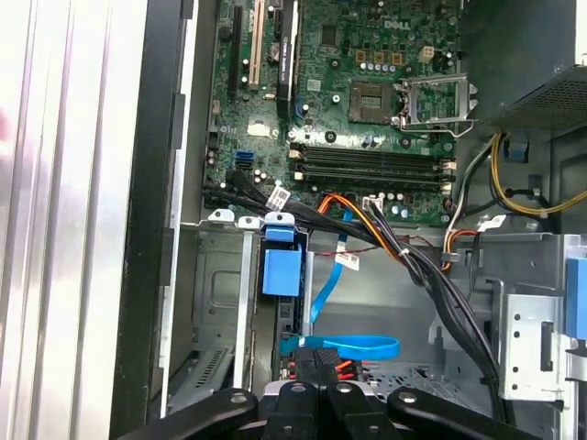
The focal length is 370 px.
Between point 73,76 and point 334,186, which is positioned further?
point 73,76

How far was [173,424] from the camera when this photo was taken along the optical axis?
97 millimetres

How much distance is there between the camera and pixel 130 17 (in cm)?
38.2

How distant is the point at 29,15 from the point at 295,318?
16.69 inches

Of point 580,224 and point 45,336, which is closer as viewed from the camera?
point 580,224

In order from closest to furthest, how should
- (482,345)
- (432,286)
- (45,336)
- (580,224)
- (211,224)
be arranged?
(211,224)
(482,345)
(432,286)
(580,224)
(45,336)

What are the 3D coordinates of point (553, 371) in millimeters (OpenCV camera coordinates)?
(152, 86, 209)

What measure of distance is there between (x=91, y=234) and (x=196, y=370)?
18.5cm

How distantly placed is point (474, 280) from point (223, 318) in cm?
23.1

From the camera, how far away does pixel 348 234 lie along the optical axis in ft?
1.000

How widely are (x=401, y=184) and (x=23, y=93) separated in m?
0.396

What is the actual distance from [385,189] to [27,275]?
369mm

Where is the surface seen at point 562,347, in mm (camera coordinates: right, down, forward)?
(159, 72, 210)

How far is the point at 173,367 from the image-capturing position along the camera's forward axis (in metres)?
0.278

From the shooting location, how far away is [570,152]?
0.351 metres

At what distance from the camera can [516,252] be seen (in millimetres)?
256

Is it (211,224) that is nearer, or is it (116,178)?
(211,224)

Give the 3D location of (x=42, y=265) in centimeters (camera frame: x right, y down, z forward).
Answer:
(-25.2, 4.2, 36.5)

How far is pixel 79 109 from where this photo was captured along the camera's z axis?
37.5 cm

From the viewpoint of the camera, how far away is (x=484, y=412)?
286 millimetres

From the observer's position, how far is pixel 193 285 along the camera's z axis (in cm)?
35.1

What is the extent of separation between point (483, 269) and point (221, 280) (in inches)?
9.41

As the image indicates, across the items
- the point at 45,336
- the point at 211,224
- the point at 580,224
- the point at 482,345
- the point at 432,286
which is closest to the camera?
the point at 211,224
